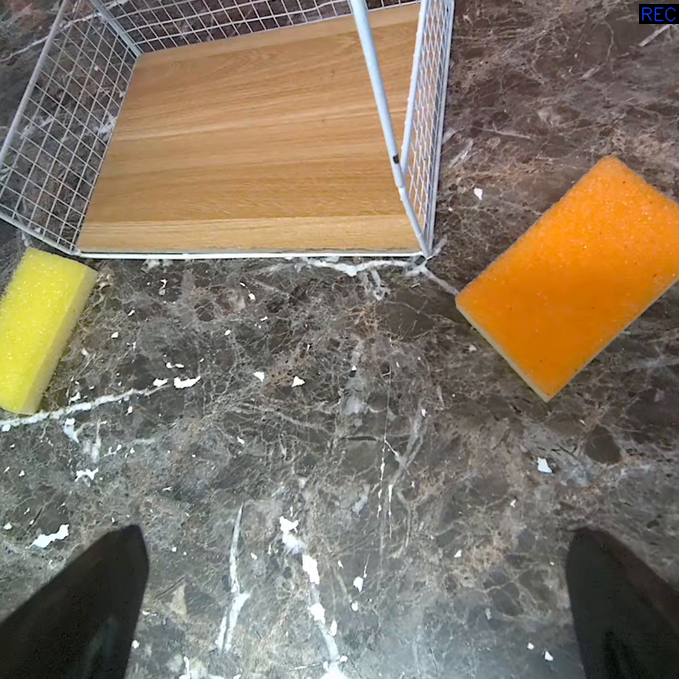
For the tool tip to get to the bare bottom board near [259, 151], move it seven centimetres to the left, three centimetres up and twenty-nine centimetres forward.
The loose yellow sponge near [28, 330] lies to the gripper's left.
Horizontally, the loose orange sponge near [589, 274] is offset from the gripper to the right.
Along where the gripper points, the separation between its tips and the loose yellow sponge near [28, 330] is twenty-five centimetres.
